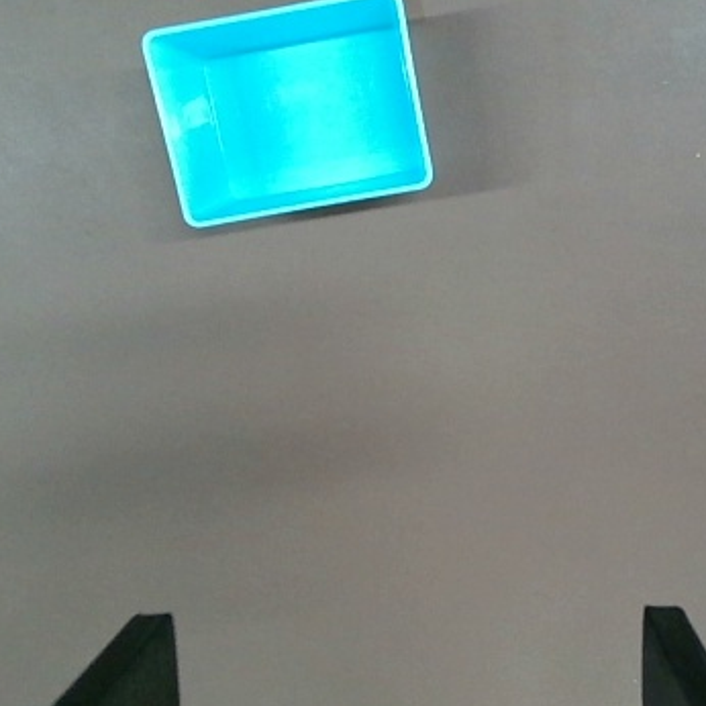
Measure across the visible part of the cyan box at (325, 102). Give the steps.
Physical span ≈ 15.6 cm
Edge pixels: (163, 132), (416, 86)
Apparent span = √((416 − 163)² + (132 − 86)²) = 257 px
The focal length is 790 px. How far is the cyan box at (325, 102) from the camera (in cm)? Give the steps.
Depth = focal length × physical span / apparent span = 790 × 15.6 / 257 = 48.0 cm
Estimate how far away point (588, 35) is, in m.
0.490
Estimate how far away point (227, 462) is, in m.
0.554
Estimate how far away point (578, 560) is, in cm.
57.1
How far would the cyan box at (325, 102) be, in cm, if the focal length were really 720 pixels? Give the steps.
Depth = focal length × physical span / apparent span = 720 × 15.6 / 257 = 43.7 cm
